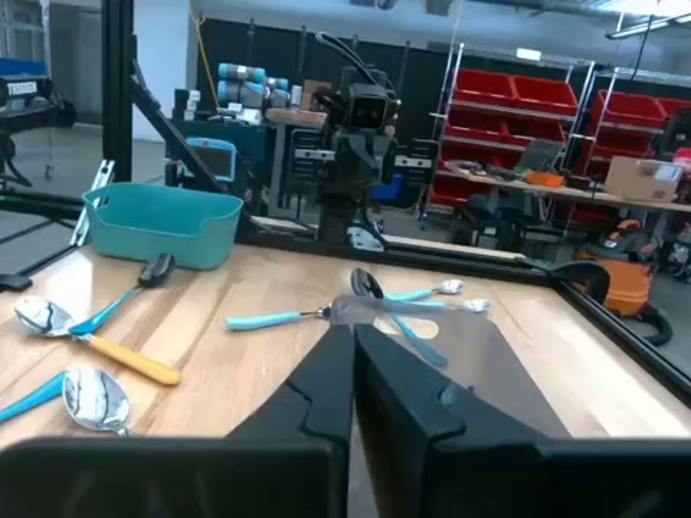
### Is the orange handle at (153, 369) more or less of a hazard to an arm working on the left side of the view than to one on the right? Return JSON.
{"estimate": "more"}

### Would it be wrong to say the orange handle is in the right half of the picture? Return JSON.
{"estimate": "yes"}

